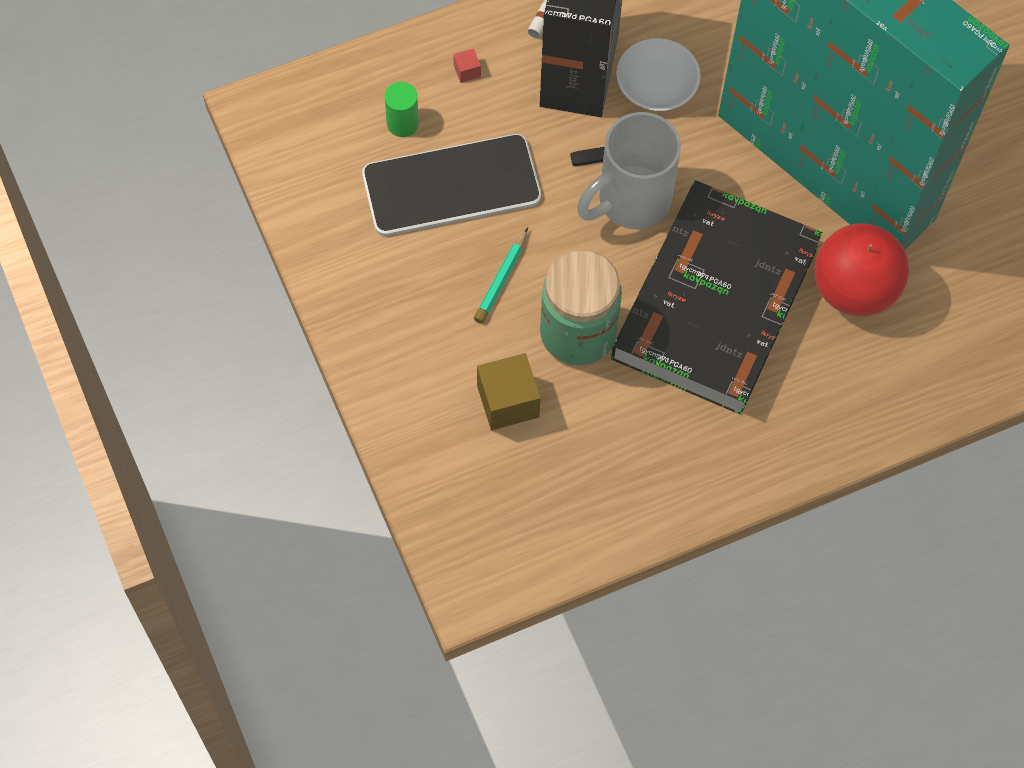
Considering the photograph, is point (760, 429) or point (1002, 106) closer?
point (760, 429)

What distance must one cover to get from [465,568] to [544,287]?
252mm

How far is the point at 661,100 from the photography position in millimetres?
1992

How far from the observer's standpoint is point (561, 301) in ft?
5.89

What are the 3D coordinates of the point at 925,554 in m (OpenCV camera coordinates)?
(0.553, 0.228, 2.818)

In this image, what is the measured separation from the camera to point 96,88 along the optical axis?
10.124 ft

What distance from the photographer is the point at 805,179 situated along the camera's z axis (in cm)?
194.9

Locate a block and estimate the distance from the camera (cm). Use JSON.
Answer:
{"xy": [508, 391], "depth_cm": 182.8}

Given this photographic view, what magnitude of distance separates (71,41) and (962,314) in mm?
1666

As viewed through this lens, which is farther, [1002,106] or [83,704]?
[83,704]

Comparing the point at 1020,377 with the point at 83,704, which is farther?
the point at 83,704

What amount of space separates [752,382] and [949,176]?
25.2 cm

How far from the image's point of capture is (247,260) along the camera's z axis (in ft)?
9.77

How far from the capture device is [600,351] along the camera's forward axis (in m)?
1.87

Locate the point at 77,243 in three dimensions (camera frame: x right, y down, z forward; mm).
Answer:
(-616, -199, 2986)

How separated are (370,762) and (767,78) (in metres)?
1.19

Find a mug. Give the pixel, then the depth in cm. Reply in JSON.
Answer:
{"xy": [637, 155], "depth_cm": 194.6}

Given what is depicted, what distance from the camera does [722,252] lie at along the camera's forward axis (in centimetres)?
190.1

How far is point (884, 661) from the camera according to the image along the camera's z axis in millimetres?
2759
